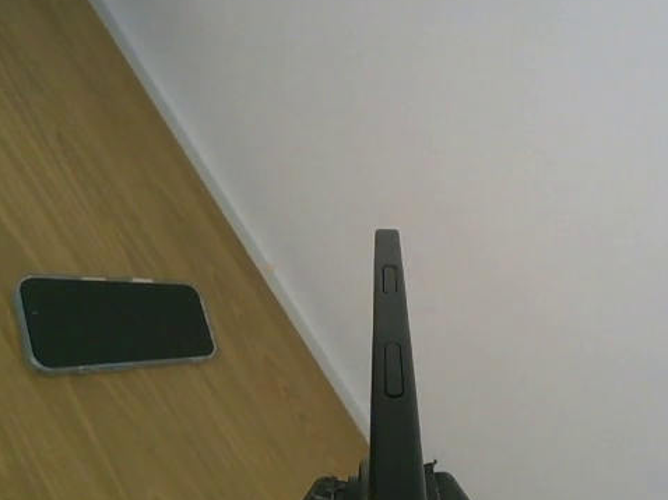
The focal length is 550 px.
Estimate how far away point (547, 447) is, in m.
0.524
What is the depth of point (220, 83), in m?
0.565
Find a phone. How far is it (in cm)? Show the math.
Location: (85, 324)
Endpoints: (20, 324), (208, 324)
Apparent size = 208 - 20 = 188 px
Physical size ≈ 14.8 cm
Distance = focal length × physical size / apparent size = 550 × 14.8 / 188 = 43.3 cm
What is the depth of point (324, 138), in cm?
53.0
